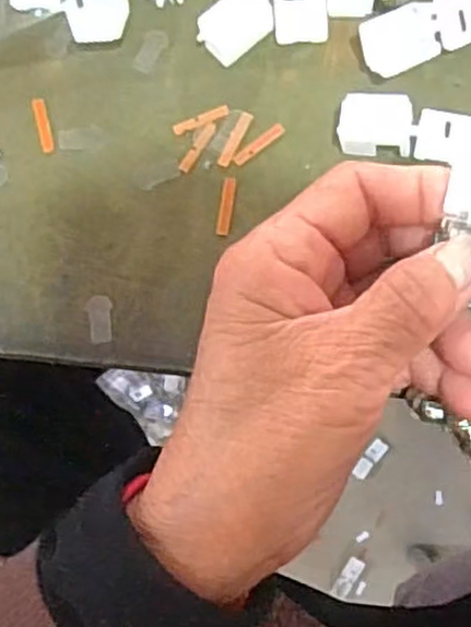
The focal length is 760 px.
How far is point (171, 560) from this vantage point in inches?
8.03

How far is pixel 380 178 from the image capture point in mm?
227

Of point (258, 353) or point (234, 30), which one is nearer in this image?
point (258, 353)

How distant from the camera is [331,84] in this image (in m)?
0.292

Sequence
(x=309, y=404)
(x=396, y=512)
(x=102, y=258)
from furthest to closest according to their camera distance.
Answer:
(x=396, y=512)
(x=102, y=258)
(x=309, y=404)

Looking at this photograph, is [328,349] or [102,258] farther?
[102,258]

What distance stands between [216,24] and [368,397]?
0.163m

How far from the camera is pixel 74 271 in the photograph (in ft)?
0.944

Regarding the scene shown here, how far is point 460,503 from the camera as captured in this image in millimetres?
926

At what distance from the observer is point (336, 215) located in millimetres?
223

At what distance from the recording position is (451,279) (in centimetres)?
21.6

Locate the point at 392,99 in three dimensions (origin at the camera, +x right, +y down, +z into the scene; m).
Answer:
(0.056, -0.076, 0.274)

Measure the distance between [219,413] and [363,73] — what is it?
156 millimetres

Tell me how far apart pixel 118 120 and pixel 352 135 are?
90 mm

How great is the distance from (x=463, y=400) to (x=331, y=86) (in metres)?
0.134

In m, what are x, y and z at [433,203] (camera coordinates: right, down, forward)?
(0.059, -0.033, 0.227)

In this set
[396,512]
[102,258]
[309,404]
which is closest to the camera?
[309,404]

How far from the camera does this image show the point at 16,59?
0.310 m

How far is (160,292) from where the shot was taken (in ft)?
0.929

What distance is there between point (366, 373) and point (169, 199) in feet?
0.399

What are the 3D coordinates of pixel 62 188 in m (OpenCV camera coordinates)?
(-0.065, -0.047, 0.297)

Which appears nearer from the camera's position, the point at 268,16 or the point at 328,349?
the point at 328,349

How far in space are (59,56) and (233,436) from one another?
0.183 metres
